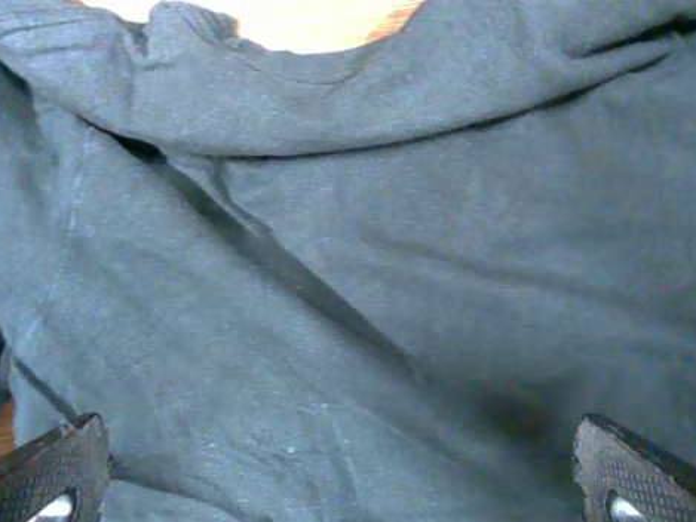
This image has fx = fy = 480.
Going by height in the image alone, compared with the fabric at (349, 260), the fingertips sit lower.
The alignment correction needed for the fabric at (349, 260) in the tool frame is 0.3 cm to the right and 2.3 cm down.
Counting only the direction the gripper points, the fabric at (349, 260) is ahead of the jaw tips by 13.1 cm.
